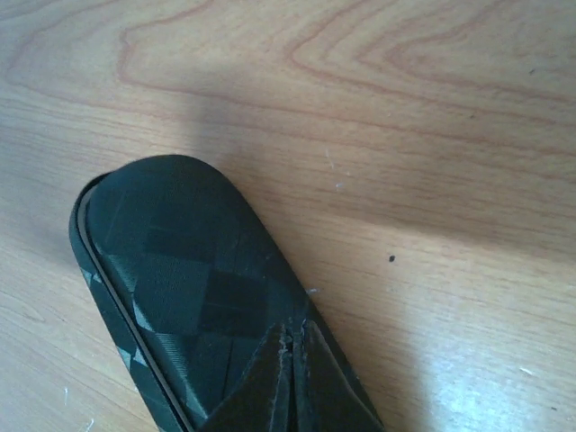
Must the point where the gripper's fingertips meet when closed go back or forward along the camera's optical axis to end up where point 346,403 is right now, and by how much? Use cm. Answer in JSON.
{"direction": "back", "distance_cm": 4.0}

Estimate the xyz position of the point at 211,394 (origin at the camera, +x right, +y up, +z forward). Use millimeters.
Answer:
(-22, -53, 102)

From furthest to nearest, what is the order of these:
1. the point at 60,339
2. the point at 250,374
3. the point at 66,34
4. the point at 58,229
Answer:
the point at 60,339, the point at 58,229, the point at 66,34, the point at 250,374

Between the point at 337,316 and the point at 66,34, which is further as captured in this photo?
the point at 66,34

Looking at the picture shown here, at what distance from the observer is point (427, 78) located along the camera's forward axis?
10.4 centimetres

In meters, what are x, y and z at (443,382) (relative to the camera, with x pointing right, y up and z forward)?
(0.053, -0.058, 0.120)

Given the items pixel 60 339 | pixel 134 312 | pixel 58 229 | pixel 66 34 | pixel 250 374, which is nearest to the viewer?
pixel 250 374

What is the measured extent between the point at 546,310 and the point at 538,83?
0.064 meters

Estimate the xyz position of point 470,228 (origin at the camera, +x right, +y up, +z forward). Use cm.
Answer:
(5.5, -0.4, 10.6)

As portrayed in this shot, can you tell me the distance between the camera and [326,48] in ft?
0.383

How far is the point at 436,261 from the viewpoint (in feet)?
0.371

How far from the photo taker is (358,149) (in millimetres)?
118

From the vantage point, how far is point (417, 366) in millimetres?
123

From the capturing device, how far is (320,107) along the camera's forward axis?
122 mm

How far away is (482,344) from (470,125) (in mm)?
68

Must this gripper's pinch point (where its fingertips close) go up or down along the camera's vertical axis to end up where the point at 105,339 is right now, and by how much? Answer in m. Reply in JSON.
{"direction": "down", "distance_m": 0.046}

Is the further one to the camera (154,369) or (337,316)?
(337,316)

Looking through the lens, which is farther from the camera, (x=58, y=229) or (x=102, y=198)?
(x=58, y=229)

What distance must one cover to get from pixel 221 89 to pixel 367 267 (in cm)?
8.9

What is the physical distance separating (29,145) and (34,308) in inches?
4.82

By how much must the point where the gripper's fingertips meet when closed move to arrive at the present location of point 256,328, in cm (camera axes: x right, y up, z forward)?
(-1.2, -0.4, 1.8)

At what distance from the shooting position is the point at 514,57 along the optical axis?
0.093m

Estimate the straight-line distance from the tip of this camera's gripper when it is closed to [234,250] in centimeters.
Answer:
3.7

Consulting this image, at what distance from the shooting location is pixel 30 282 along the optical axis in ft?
0.830

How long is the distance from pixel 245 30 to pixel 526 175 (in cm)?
10.6

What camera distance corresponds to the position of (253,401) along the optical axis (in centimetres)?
5.7
